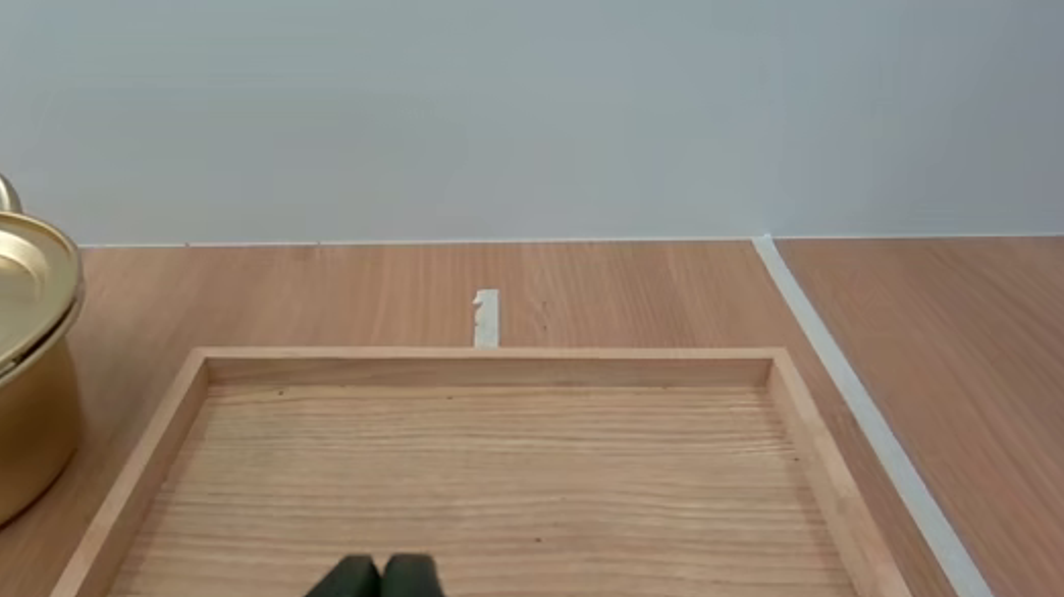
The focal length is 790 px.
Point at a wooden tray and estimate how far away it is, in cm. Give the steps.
Position in the image: (643, 520)
Edges: (87, 530), (880, 539)
Size in the image = √((880 - 87)² + (539 - 530)²) = 793 px
True size ≈ 26.0 cm
Distance = focal length × true size / size in the image = 790 × 26.0 / 793 = 25.9 cm
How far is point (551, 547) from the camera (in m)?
0.273
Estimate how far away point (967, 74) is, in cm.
41.4
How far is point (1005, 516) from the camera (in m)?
0.290
